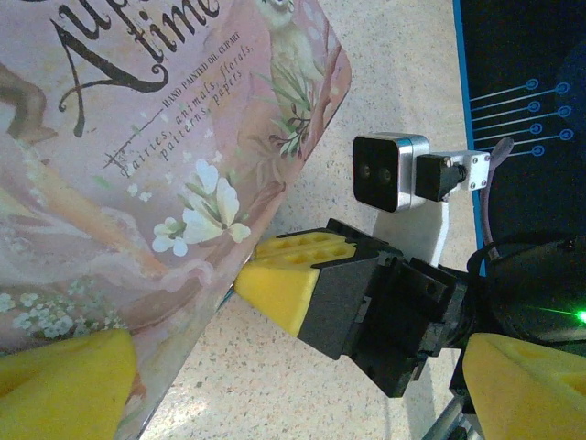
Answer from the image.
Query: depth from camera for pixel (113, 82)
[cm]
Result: 10.2
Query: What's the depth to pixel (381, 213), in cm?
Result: 22.4
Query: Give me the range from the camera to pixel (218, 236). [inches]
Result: 5.0
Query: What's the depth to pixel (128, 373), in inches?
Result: 3.6
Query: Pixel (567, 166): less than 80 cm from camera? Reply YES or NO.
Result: YES
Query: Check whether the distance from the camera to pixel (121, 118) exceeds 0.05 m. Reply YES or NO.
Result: YES
